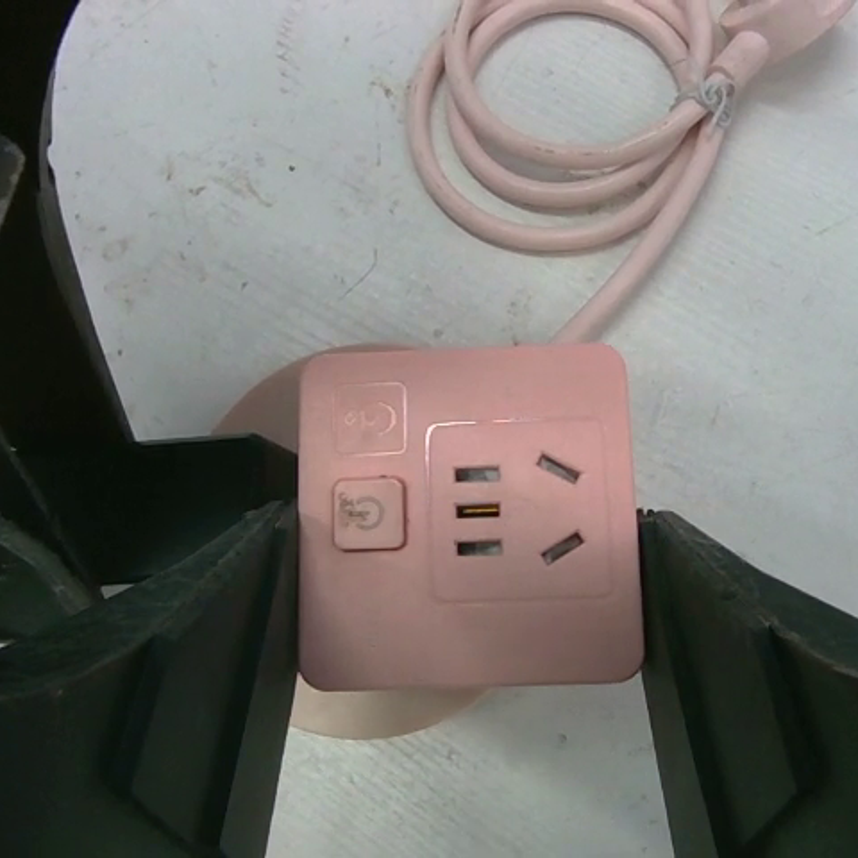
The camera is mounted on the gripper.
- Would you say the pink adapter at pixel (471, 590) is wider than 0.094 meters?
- no
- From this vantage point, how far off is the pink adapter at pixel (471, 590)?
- approximately 0.131 meters
